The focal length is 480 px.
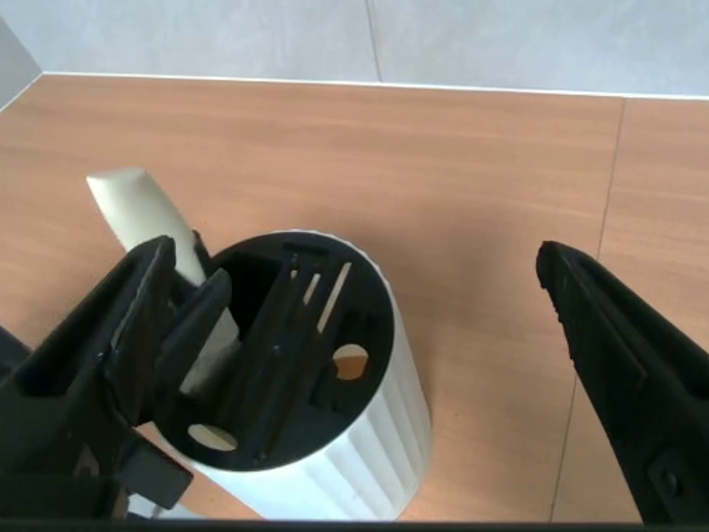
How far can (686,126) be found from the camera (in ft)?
1.75

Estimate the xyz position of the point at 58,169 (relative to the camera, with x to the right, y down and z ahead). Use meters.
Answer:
(-0.505, -0.165, 0.777)

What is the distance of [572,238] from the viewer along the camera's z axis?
0.48 m

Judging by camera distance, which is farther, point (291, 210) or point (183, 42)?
point (183, 42)

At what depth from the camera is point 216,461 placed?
0.760 ft

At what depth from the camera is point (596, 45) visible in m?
0.54

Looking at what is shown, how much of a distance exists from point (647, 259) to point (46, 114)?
103.6 centimetres

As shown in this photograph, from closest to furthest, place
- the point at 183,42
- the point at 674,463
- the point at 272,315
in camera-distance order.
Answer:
the point at 674,463 < the point at 272,315 < the point at 183,42

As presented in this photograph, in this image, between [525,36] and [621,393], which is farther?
[525,36]

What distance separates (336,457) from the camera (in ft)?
0.78

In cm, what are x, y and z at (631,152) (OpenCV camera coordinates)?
(29.4, -12.1, 52.7)

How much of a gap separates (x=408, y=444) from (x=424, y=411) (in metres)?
0.04

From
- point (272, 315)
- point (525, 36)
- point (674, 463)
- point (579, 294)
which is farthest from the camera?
point (525, 36)

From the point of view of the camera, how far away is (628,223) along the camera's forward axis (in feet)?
1.56

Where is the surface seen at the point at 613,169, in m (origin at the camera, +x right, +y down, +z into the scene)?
(0.271, -0.102, 0.519)

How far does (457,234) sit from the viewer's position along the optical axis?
0.51m

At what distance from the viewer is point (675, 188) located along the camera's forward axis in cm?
48.8

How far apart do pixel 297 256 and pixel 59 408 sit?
0.23 metres

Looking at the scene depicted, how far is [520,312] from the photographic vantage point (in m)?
0.44

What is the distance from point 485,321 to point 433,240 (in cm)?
10.8

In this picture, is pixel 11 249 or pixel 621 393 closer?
pixel 621 393

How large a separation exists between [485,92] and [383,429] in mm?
515

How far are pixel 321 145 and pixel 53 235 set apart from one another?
411 mm
